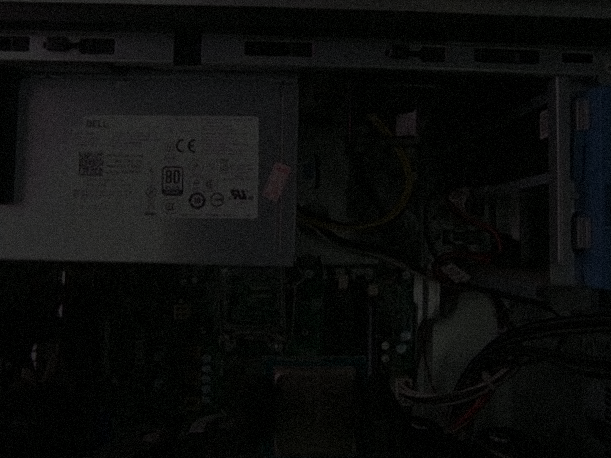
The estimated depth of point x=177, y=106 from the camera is 18 centimeters.
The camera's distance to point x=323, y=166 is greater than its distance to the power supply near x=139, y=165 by 16 centimeters.
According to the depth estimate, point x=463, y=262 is 26 centimeters from the camera.
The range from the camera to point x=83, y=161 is 17 centimeters.
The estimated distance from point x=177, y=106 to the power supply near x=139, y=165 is 3 centimeters.
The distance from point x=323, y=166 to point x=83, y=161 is 19 centimeters.
